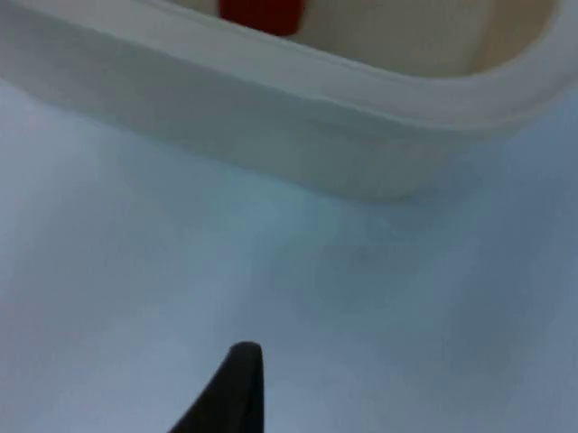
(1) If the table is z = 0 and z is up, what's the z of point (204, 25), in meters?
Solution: 0.137
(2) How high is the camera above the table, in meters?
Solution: 0.318
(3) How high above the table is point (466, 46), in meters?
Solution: 0.017
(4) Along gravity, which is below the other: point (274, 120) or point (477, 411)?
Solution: point (477, 411)
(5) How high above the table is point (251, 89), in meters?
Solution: 0.133
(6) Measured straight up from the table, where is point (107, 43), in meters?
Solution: 0.129
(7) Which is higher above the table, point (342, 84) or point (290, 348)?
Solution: point (342, 84)
